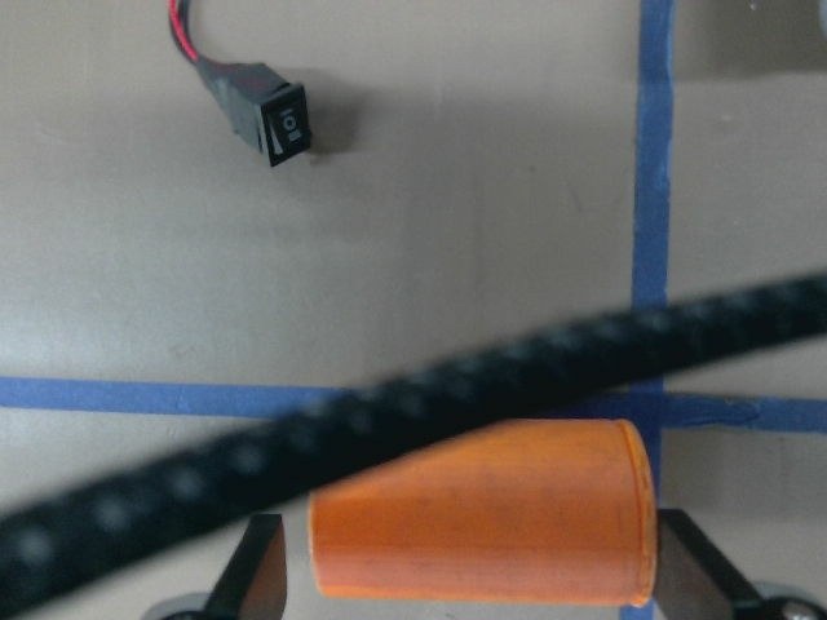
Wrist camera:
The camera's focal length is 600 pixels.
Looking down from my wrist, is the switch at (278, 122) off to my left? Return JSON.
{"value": true}
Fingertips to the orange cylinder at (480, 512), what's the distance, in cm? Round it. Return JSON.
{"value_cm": 2}
